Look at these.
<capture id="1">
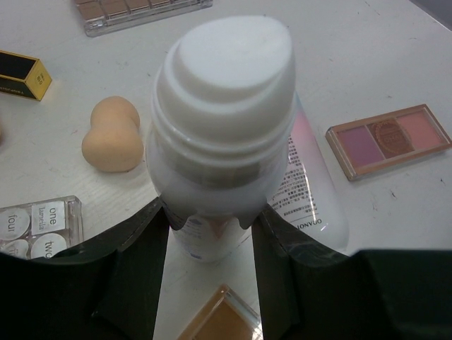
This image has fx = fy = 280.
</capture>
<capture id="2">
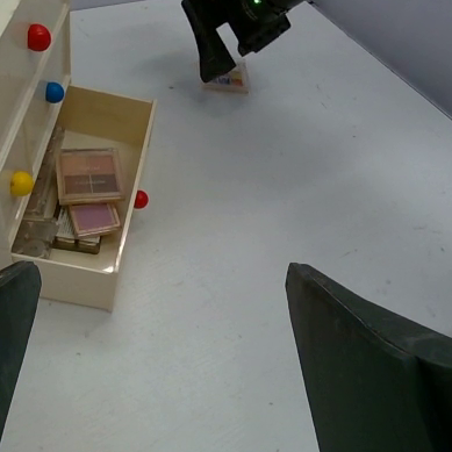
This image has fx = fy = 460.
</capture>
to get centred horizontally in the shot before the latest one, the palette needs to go left.
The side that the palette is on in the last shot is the left.
